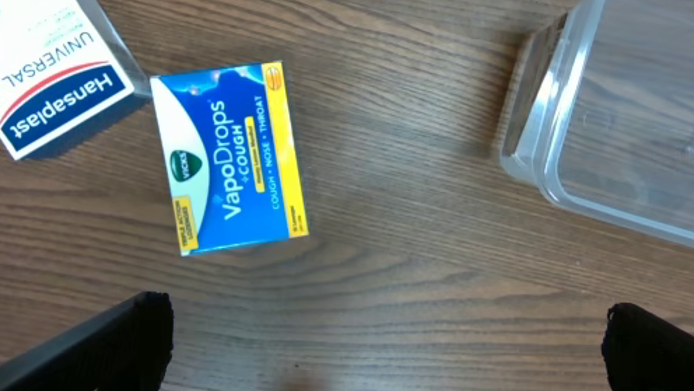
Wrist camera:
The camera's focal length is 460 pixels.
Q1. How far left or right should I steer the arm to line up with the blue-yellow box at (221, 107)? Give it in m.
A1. Around 0.101 m left.

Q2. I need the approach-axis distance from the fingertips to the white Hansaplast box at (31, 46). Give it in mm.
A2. The white Hansaplast box at (31, 46): 188 mm.

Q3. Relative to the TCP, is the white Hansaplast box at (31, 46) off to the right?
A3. nope

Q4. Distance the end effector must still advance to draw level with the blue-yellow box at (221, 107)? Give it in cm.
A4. 19.3 cm along the approach axis.

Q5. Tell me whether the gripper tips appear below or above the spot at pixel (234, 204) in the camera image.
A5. In the camera image, the gripper tips are below the spot at pixel (234, 204).

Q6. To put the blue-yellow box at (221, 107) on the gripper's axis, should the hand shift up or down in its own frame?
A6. It's down in the gripper's frame.

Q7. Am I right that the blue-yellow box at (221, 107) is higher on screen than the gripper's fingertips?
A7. Yep.

